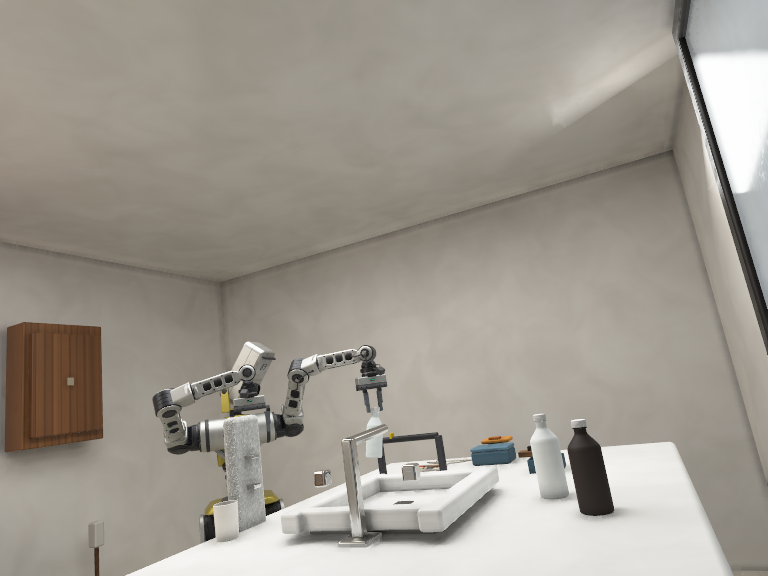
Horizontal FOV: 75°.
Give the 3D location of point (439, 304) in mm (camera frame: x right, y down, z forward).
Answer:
(422, 125, 3804)

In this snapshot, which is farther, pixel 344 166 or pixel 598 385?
pixel 598 385

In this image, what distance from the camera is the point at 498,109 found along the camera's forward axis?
96.45 inches

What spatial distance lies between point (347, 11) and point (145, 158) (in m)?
1.31

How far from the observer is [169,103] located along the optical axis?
205.0 centimetres

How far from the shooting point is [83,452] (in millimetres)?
3351

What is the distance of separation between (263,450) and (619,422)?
2.86 metres

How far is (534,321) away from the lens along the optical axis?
3474 millimetres

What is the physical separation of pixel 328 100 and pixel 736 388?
2.79 metres

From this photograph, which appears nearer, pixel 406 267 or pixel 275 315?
pixel 406 267

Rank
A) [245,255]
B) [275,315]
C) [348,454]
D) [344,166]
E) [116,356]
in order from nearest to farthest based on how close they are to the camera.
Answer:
[348,454] → [344,166] → [116,356] → [245,255] → [275,315]

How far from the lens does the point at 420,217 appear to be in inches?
150.59

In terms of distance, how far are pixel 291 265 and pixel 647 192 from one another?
2.85 m

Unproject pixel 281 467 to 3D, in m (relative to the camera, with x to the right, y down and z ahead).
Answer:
(-0.872, 1.526, 4.257)

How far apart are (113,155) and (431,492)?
2.08m

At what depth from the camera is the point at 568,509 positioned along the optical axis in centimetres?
122.3

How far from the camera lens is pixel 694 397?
300.0 cm

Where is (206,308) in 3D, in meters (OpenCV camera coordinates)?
(-1.637, 0.189, 4.616)

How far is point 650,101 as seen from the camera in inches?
101.53

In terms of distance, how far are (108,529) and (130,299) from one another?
163.9cm

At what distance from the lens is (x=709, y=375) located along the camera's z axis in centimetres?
298.0

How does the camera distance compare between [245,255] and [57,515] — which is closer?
[57,515]

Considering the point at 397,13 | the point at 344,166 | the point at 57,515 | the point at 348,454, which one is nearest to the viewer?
the point at 348,454
